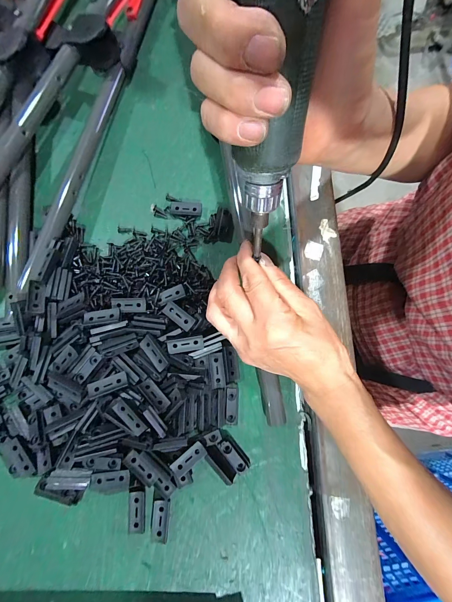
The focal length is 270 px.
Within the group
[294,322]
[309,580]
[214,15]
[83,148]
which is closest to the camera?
[214,15]

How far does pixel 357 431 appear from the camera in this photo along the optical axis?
21.0cm

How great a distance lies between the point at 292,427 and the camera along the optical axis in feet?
0.871

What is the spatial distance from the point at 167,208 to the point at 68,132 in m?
0.167

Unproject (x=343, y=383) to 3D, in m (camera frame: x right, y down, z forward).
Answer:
(0.092, 0.065, 0.210)

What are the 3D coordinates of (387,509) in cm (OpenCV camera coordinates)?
(12.9, 16.8, 21.6)

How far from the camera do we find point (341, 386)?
0.210 m

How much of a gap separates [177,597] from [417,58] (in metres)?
2.183

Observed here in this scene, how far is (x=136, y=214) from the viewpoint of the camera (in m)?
0.311

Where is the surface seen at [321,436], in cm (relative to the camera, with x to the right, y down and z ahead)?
(9.2, 13.1, 26.0)

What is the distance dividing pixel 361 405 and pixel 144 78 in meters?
0.445

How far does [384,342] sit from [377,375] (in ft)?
0.172

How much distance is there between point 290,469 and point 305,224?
25.4 cm

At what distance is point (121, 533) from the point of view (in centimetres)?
25.4

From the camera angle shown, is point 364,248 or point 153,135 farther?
point 364,248

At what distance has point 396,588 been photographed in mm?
459

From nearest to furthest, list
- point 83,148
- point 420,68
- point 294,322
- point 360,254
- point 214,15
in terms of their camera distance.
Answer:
point 214,15, point 294,322, point 83,148, point 360,254, point 420,68

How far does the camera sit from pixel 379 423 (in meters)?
0.208

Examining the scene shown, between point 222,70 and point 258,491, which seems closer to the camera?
point 222,70

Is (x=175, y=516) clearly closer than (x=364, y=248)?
Yes

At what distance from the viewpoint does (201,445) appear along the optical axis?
0.249 metres

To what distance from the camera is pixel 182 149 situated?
326 mm

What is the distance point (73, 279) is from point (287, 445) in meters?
0.275
